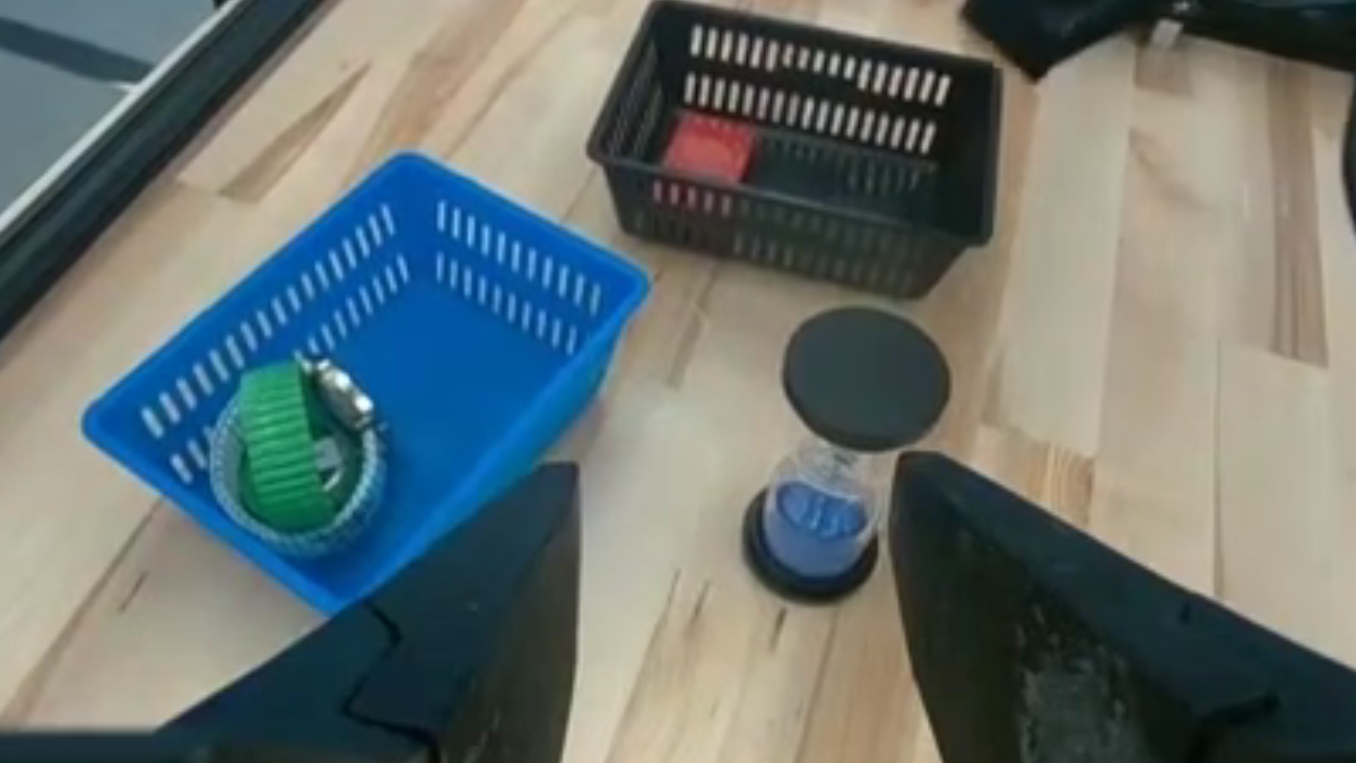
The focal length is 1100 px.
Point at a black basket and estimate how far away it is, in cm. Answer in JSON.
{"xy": [849, 116], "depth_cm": 49.6}
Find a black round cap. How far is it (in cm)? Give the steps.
Location: (862, 361)
Edge pixels: (784, 381), (947, 381)
Apparent size = 947 - 784 = 163 px
True size ≈ 4.5 cm
Depth = focal length * true size / apparent size = 1100 * 4.5 / 163 = 30.4 cm
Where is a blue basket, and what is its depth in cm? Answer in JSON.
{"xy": [432, 286], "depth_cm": 43.4}
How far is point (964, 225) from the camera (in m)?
0.423
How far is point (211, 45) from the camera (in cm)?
50.8
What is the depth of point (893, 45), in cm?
47.3
